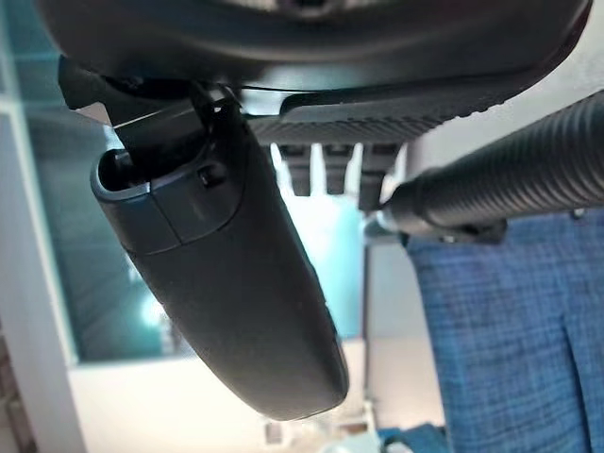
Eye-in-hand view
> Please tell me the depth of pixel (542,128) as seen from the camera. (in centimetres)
About 10.6 centimetres
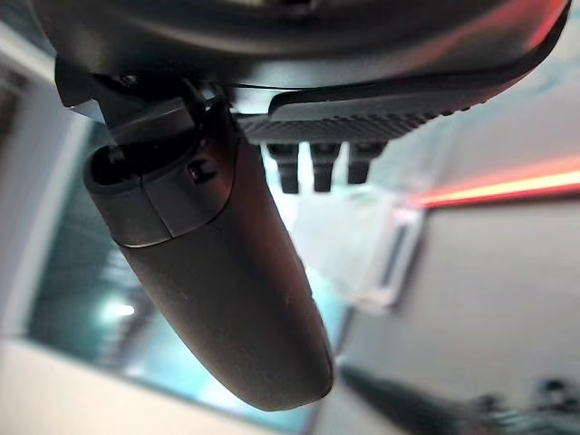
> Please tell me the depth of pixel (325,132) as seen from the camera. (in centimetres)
About 7.6 centimetres
